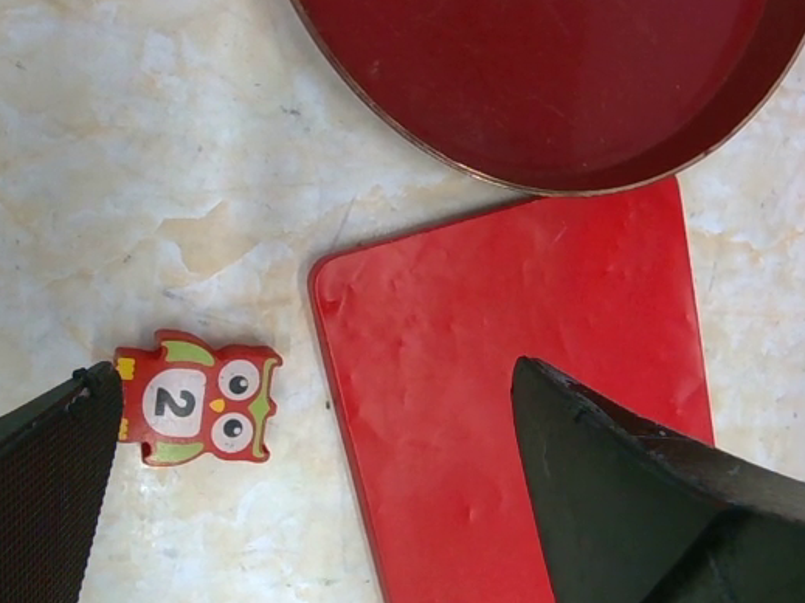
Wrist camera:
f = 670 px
The correct sideways move for the gripper to line up with the small red owl tile at (197,402) is to the left.
The small red owl tile at (197,402), compared to the red board at (549,281), appears on the left side in the image.
The red board at (549,281) is the target; the vertical direction the small red owl tile at (197,402) needs to travel in the image is up.
